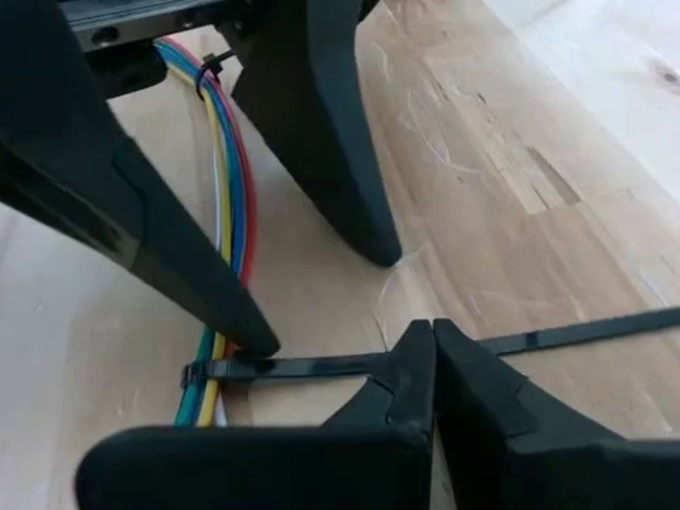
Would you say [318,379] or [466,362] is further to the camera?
[318,379]

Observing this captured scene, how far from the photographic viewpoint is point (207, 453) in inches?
1.43

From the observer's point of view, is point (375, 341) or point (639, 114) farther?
point (639, 114)

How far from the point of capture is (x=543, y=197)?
0.14m

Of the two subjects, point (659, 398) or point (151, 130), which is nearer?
point (659, 398)

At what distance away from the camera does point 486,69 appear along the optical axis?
6.91 inches

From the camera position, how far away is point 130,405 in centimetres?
11.9

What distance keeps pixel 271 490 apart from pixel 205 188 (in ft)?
0.44

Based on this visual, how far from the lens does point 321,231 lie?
0.463 feet

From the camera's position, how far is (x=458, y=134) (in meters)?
0.16

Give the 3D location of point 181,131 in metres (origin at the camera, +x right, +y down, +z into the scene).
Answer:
(-0.059, -0.046, 0.179)

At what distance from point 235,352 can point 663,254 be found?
0.12 meters

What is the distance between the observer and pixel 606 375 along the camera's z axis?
0.333ft

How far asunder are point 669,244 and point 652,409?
4.9cm

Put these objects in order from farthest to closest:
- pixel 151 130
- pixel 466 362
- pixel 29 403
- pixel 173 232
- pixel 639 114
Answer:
1. pixel 151 130
2. pixel 639 114
3. pixel 29 403
4. pixel 173 232
5. pixel 466 362

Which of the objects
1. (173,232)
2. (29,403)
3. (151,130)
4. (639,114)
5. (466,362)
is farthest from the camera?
(151,130)

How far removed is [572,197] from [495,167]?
0.03 metres

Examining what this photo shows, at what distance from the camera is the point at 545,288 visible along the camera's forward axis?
11.7 cm

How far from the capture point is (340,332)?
120 millimetres

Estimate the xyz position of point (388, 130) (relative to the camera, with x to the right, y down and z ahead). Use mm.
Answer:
(18, -44, 163)

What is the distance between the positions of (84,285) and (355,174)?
0.288 feet

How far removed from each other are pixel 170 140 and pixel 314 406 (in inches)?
4.60

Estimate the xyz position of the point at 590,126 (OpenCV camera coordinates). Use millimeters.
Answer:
(85, -44, 149)
